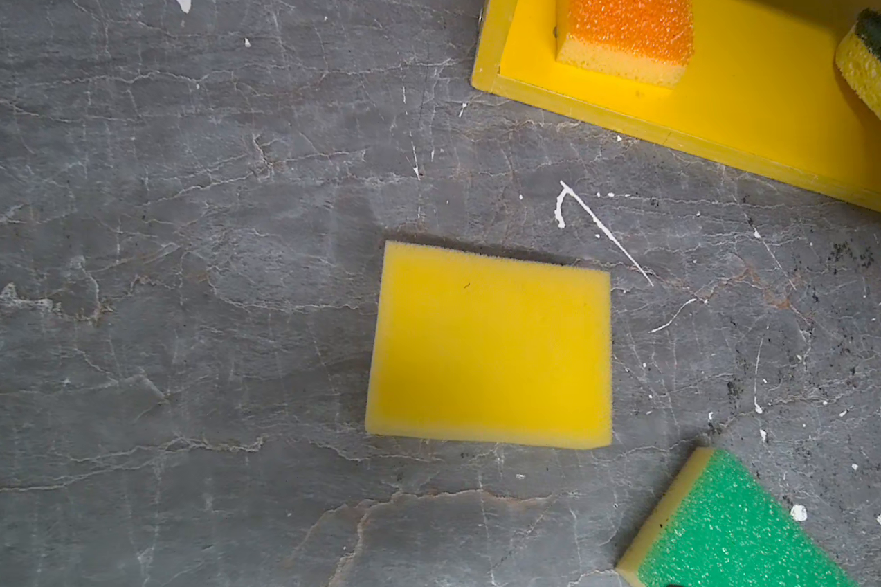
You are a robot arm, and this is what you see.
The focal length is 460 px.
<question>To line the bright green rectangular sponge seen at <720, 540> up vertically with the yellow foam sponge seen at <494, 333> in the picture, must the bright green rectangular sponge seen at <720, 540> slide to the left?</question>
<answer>yes</answer>
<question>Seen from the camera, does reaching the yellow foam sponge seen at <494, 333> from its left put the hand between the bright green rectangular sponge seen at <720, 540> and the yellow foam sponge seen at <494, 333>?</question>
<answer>no</answer>
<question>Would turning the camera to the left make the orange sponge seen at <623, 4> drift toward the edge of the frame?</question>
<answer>yes</answer>
